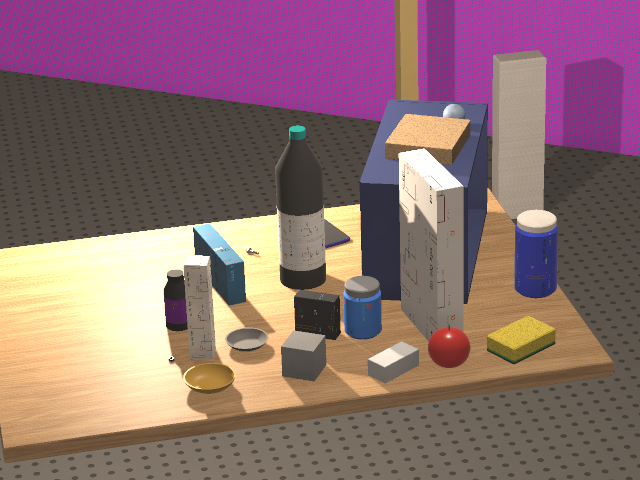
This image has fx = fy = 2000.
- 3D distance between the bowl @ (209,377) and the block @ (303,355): 0.17 m
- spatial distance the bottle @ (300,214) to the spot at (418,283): 0.28 m
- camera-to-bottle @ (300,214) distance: 3.69 m
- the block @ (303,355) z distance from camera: 3.44 m
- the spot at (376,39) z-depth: 6.40 m
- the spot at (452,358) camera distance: 3.45 m
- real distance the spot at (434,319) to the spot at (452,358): 0.10 m
